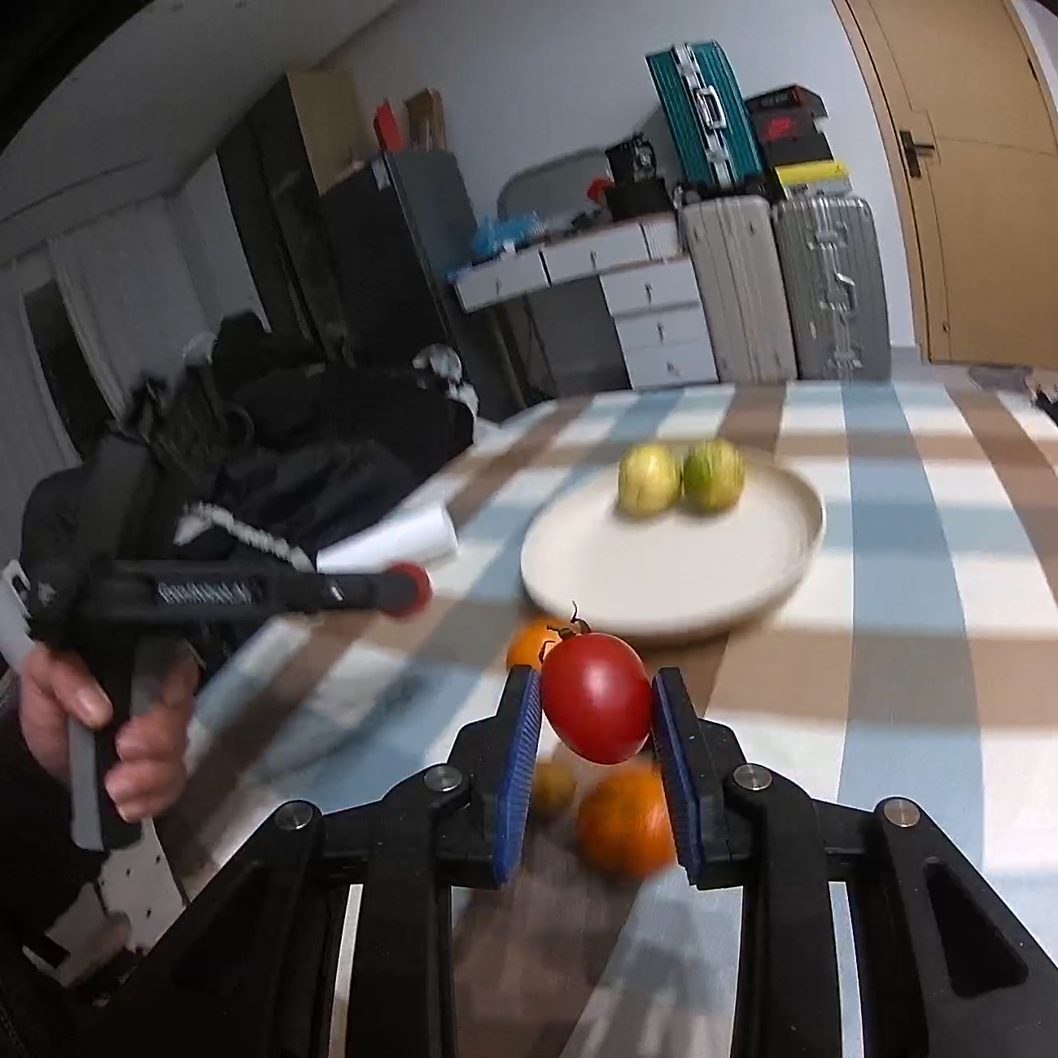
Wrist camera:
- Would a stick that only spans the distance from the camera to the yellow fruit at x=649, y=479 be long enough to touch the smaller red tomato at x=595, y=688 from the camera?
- Yes.
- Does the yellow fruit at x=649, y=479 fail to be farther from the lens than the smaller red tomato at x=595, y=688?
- No.
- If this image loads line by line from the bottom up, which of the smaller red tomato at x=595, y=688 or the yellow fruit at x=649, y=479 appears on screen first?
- The smaller red tomato.
